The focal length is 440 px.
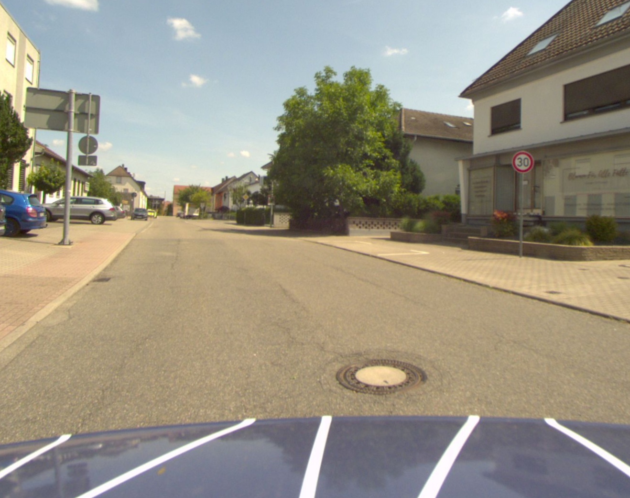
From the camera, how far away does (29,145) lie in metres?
16.0

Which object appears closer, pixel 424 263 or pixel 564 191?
pixel 424 263

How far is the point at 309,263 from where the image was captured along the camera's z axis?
1209 centimetres

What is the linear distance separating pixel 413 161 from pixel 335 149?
21.1ft

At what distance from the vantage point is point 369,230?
77.2ft

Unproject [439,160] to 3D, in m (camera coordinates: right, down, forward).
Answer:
(8.39, -5.90, 28.41)

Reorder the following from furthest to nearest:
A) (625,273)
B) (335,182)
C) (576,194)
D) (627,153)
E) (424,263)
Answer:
(335,182) > (576,194) > (627,153) > (424,263) > (625,273)

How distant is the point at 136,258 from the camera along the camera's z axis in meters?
12.7

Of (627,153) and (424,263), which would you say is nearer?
(424,263)

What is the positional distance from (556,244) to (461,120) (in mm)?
24050

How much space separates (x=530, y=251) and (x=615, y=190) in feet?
16.4

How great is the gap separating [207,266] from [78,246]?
565 cm

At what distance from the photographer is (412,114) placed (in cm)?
3124

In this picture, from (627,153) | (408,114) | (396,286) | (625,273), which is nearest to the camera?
(396,286)

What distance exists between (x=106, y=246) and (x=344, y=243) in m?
9.18

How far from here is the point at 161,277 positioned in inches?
388

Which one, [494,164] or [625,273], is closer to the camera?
[625,273]

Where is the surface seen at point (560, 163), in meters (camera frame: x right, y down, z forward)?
(9.40, -3.24, 15.98)

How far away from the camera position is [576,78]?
621 inches

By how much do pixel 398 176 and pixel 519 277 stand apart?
17028 millimetres

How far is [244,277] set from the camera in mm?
9865

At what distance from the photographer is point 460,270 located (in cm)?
1061

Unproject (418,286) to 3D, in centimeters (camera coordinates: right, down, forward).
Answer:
(209, 73, 876)
